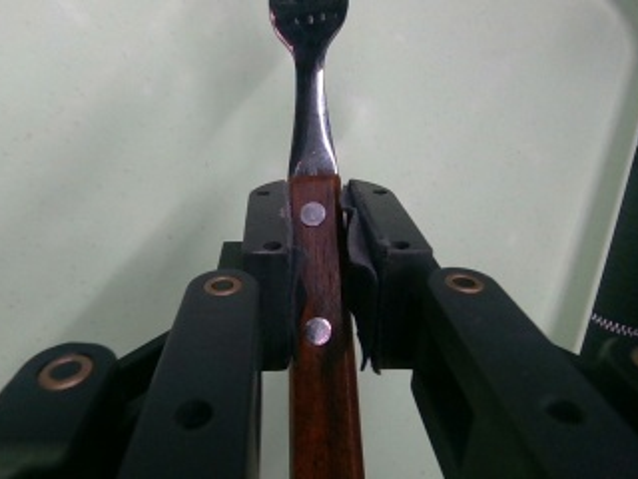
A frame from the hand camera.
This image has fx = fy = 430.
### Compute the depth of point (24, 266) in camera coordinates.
11.2 centimeters

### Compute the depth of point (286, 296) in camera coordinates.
8.3 centimeters

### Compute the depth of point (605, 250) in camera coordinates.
20.4 centimeters

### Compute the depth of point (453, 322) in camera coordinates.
6.8 centimeters

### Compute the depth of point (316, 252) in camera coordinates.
9.9 centimeters

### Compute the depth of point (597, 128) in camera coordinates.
23.9 centimeters

